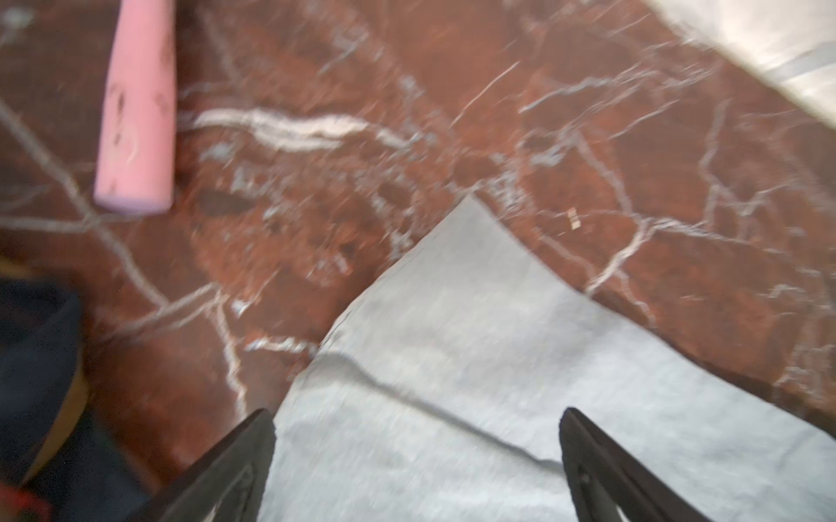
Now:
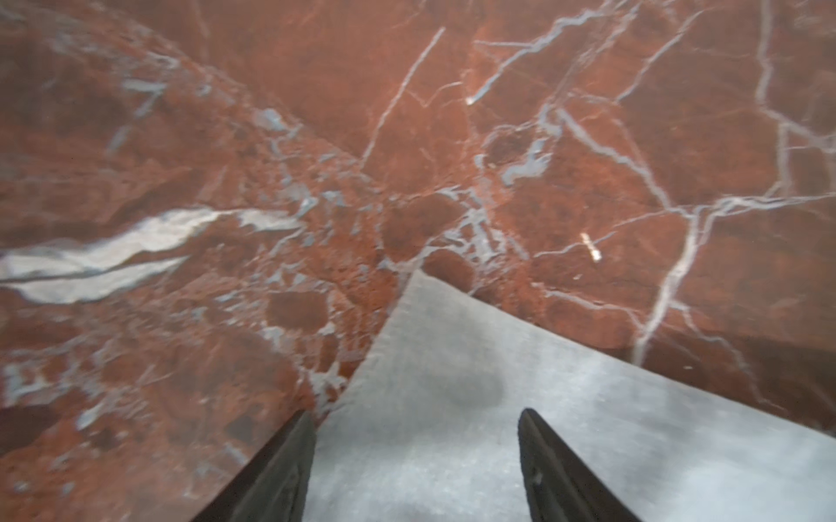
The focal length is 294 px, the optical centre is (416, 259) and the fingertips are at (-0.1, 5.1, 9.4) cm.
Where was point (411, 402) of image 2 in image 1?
[448, 268]
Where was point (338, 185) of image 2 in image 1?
[436, 132]
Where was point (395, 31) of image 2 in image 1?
[490, 56]
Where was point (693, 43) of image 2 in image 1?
[667, 118]
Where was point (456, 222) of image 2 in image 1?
[497, 175]
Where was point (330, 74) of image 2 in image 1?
[447, 69]
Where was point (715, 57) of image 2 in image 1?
[679, 131]
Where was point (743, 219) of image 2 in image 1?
[675, 235]
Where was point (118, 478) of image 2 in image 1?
[276, 251]
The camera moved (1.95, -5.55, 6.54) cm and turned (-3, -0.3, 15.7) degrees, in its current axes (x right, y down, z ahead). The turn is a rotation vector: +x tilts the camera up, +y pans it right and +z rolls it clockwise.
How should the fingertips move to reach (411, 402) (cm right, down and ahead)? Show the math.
Match in image 1: (448, 268)
Lens distortion: small
Without the rotation = (448, 268) rotated by (3, 0.3, -15.7) degrees = (449, 244)
Shift in y = 244 - 402 = -158 px
Pixels from centre = 244 - 259 = -15 px
Depth = (focal length · move down - pixels from centre · move ahead) / shift = (294 · (-5.55) - (-15) · 6.54) / (-158) = (-1631.7 - (-98.1)) / (-158) = -1533.6 / (-158) = 9.7 cm
Right of the camera ≈ -0.2 cm
Down from the camera ≈ 4.4 cm
Offset = (right, down, depth) - fingertips = (-0.2, 4.4, 9.7) - (-0.1, 5.1, 9.4) = (-0.1, -0.7, 0.3) cm
If I closed now, would that point be between the fingertips? maybe
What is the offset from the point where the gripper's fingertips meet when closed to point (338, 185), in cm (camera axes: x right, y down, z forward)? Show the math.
Match in image 1: (436, 132)
Lens distortion: small, but non-square pixels can throw off triangulation
Depth ≈ 10.4 cm
Right of the camera = (x - centre x) · depth / focal length = (338 - 416) · 10.4 / 294 = -2.8 cm
Down from the camera = (y - centre y) · depth / focal length = (185 - 259) · 10.4 / 294 = -2.6 cm
Offset = (right, down, depth) - fingertips = (-2.8, -2.6, 10.4) - (-0.1, 5.1, 9.4) = (-2.7, -7.7, 1.0) cm
If I closed now, would that point be between the fingertips? no
